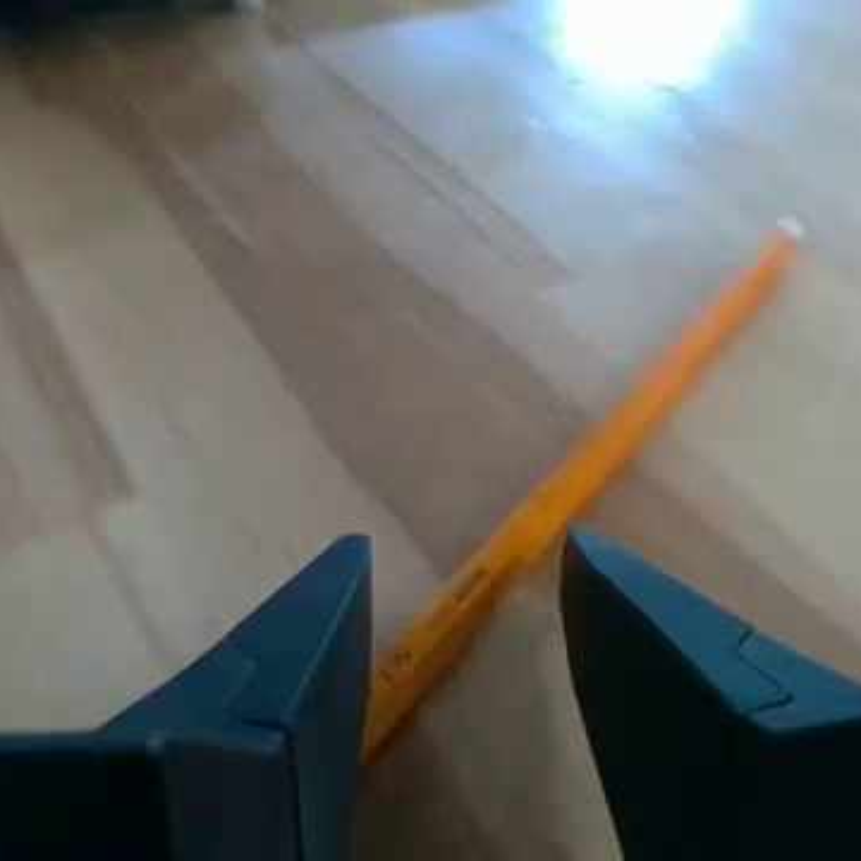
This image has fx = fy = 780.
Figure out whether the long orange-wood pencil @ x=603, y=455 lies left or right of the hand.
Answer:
right
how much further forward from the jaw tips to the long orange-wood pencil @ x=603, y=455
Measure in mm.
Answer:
23
